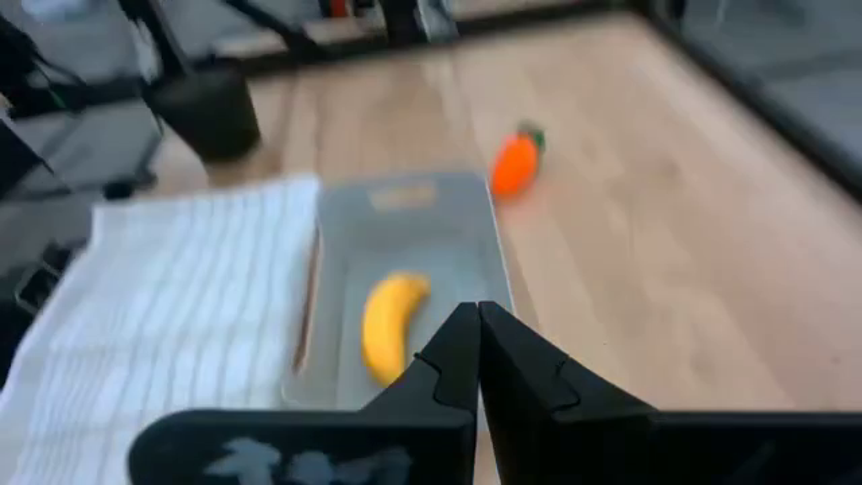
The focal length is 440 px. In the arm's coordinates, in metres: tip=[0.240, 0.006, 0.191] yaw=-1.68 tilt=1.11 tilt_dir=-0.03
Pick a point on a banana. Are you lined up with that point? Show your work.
Banana: pixel (391, 324)
Spot straight below the gripper: below the picture
Gap right in the picture ≈ -0.065 m
Gap up in the picture ≈ 0.108 m
Picture right, in the arm's axes = (cos(yaw), sin(yaw)) = (cos(-1.68), sin(-1.68)) = (-0.109, -0.994)
Picture up, in the arm's axes = (-sin(yaw), cos(yaw)) = (0.994, -0.109)
Move = gap right × picture right + gap up × picture up = -0.065 × (-0.109, -0.994) + 0.108 × (0.994, -0.109) = (0.114, 0.053) m
Goal = tip + move = (0.240, 0.006) + (0.114, 0.053) = (0.354, 0.059) m
Distance to move = √(0.114² + 0.053²) = 0.126 m
Lined up (within 0.02 m)? 0.126 ≥ 0.02, so no
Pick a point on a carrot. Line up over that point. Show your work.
Carrot: pixel (513, 160)
Spot straight below the gripper: below the picture
Gap right in the picture ≈ 0.042 m
Gap up in the picture ≈ 0.284 m
Picture right, in the arm's axes = (cos(yaw), sin(yaw)) = (cos(-1.68), sin(-1.68)) = (-0.109, -0.994)
Picture up, in the arm's axes = (-sin(yaw), cos(yaw)) = (0.994, -0.109)
Move = gap right × picture right + gap up × picture up = 0.042 × (-0.109, -0.994) + 0.284 × (0.994, -0.109) = (0.278, -0.073) m
Goal = tip + move = (0.240, 0.006) + (0.278, -0.073) = (0.518, -0.067) m
Distance to move = √(0.278² + (-0.073)²) = 0.287 m
Lined up before moving (within 0.02 m)? 0.287 ≥ 0.02, so no
